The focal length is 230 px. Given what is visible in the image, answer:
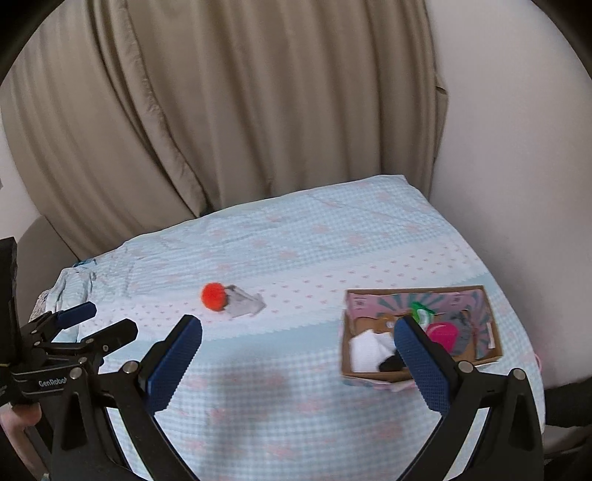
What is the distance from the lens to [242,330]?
519 millimetres

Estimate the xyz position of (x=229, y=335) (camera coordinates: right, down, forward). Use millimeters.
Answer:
(-163, 205, 512)

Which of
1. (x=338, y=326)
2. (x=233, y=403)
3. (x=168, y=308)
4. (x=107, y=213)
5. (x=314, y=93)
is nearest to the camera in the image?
(x=233, y=403)

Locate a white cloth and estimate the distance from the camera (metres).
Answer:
[365, 349], 0.418 metres

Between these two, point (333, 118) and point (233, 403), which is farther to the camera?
point (333, 118)

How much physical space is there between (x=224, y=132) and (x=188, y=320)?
0.84 metres

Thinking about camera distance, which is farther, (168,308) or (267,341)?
(168,308)

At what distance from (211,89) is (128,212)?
66.3 cm

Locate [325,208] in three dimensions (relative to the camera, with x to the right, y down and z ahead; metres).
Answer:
(0.097, -0.144, 0.757)

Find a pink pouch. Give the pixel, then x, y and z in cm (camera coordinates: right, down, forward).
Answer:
(442, 333), at (26.4, 14.8, 32.9)

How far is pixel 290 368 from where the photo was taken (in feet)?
1.43

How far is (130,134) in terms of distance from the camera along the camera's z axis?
0.60 metres

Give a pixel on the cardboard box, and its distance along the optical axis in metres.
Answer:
(407, 300), 0.430 metres

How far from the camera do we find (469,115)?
20.38 inches

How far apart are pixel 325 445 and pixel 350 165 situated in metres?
0.98

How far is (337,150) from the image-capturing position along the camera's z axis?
0.86 metres

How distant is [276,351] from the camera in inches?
18.42

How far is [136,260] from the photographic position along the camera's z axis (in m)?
0.80

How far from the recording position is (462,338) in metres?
0.33

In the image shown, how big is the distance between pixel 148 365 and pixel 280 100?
34.48 inches
